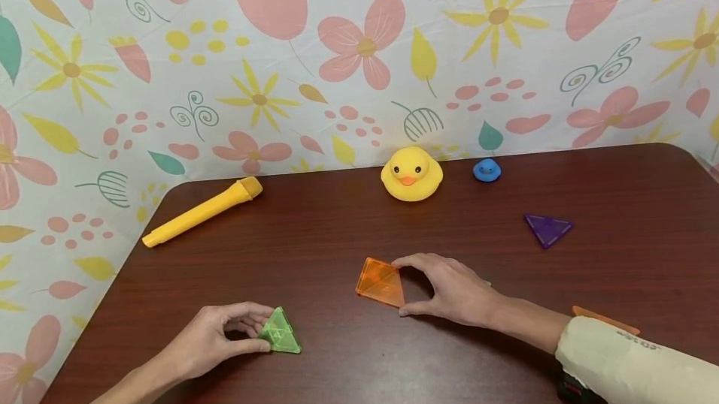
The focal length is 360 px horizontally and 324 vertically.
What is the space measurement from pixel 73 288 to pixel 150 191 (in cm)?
25.4

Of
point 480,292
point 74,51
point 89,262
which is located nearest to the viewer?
point 480,292

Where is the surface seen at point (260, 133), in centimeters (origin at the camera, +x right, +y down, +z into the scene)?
(-17.8, -13.7, 63.7)

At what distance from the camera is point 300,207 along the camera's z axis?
68.4 centimetres

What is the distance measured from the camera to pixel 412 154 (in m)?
0.59

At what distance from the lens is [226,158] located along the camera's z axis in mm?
712

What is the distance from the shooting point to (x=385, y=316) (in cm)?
50.1

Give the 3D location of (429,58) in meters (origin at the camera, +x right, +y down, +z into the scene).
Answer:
(0.101, -0.232, 0.509)

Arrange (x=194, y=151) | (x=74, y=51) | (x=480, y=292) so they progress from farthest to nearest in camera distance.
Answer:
(x=194, y=151)
(x=74, y=51)
(x=480, y=292)

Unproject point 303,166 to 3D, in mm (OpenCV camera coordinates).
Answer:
(-114, -81, 722)

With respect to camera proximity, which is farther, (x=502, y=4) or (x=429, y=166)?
(x=429, y=166)

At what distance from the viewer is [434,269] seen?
45.1 cm

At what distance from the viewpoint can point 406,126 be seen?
62.8 centimetres

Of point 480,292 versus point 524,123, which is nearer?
point 480,292

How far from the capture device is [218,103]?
581 mm

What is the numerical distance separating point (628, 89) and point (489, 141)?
0.704ft

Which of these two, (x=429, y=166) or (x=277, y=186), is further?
(x=277, y=186)

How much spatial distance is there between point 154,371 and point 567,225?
0.59 meters

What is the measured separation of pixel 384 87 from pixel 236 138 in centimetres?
29.3

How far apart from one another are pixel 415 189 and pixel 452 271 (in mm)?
190

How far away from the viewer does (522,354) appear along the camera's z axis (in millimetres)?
437

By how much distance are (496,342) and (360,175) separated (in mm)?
405

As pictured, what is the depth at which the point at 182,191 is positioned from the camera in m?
0.80
